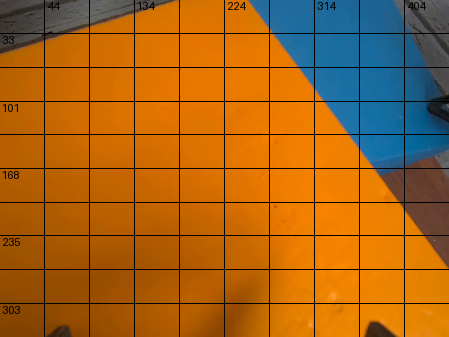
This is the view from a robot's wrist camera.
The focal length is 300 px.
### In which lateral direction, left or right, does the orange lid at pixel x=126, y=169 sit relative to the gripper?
left

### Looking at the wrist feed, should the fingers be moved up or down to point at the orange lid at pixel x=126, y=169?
up

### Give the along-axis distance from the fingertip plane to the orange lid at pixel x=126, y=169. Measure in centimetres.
4.8

